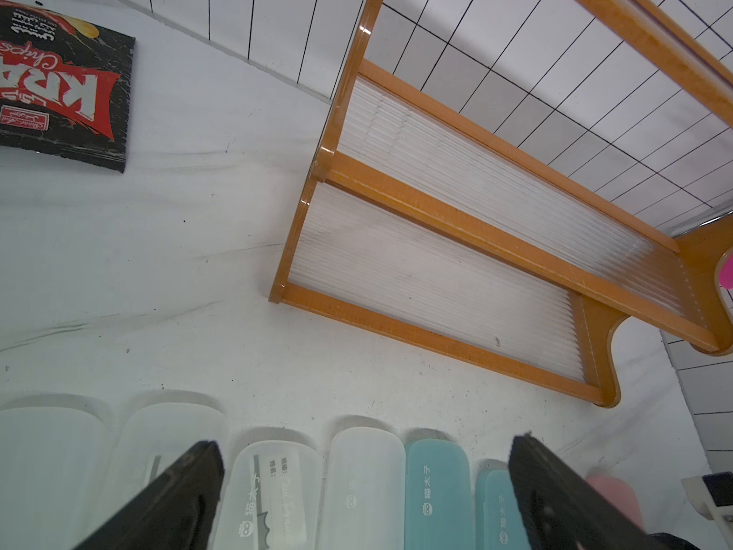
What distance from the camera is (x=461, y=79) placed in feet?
1.622

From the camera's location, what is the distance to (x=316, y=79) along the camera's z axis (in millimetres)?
490

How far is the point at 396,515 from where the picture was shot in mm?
293

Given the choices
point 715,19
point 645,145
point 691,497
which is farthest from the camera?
point 645,145

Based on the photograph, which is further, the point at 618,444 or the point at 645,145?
the point at 645,145

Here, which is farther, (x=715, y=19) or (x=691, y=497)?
(x=715, y=19)

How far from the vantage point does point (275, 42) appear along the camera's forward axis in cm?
44.8

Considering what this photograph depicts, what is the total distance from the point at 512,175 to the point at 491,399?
253 mm

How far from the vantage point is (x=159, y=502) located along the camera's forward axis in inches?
2.71

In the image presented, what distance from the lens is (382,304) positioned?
37.1 centimetres

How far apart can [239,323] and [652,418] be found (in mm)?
660

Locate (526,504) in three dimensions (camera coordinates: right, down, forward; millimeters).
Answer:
(43, 58, 85)

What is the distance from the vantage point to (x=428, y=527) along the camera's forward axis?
0.959 feet

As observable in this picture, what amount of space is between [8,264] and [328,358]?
0.278 metres

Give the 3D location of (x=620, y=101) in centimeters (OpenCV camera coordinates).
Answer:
(40.1, -25.7, 50.5)

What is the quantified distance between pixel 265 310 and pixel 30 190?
0.228m

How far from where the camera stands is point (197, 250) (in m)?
0.306
